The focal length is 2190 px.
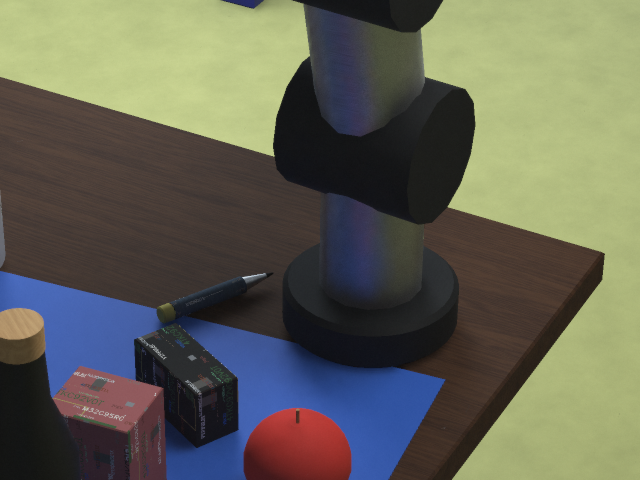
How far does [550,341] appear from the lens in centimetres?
163.3

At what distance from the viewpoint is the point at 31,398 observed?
1.229m

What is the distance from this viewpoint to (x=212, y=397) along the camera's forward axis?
1476 mm

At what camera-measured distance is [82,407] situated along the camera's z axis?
1.391 m

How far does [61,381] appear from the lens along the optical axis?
1552 millimetres

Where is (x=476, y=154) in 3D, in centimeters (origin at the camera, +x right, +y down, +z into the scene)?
(22.7, -12.4, 316.9)

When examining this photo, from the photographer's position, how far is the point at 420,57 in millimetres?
1474

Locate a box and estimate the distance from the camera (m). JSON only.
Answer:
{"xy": [189, 384], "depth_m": 1.475}

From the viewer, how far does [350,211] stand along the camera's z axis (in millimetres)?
1527

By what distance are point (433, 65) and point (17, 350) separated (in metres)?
2.230

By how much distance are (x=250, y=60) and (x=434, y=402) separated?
1906 millimetres

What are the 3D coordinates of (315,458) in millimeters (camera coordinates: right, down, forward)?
(-3, 140, 1397)

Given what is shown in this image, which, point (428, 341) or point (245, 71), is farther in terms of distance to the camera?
point (245, 71)

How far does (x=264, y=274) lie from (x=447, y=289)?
14.8 cm

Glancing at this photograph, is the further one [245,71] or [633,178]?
[245,71]

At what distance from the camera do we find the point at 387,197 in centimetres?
149.1

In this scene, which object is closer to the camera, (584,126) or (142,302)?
(142,302)

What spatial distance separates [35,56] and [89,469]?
206.4cm
